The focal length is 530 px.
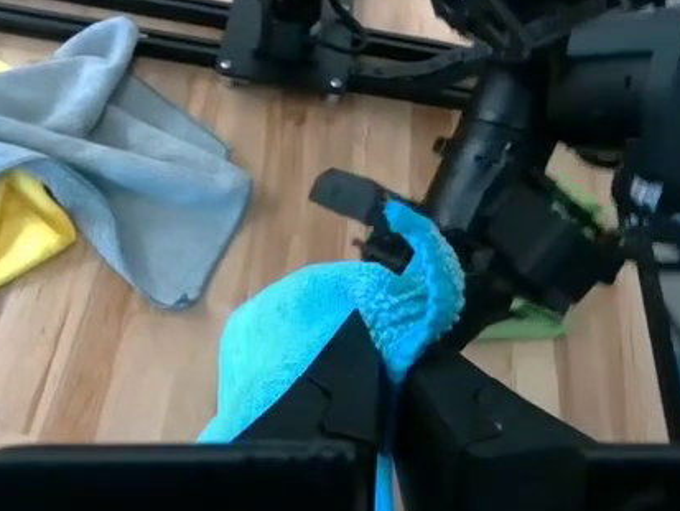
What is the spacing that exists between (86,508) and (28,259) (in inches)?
17.07

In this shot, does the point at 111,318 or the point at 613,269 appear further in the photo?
the point at 111,318

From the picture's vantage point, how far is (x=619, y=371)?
0.459 metres

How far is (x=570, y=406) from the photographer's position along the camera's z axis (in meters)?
0.439

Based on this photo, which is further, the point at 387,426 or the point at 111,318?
the point at 111,318

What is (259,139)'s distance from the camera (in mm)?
501

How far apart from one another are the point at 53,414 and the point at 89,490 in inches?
15.72

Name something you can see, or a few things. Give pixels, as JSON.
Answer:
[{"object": "light blue towel", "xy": [341, 309]}]

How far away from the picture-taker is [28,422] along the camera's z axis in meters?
0.370

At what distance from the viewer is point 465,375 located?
0.249 feet

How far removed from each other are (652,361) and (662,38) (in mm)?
317

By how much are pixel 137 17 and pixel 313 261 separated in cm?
31.5

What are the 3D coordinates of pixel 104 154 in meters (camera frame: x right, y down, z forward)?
(-0.187, -0.081, 0.419)

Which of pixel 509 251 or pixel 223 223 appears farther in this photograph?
pixel 223 223

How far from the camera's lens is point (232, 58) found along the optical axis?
1.647 feet

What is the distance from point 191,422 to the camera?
388 millimetres

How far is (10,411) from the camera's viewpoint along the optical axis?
371 millimetres

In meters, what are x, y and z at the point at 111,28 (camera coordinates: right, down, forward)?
(-0.208, -0.206, 0.476)
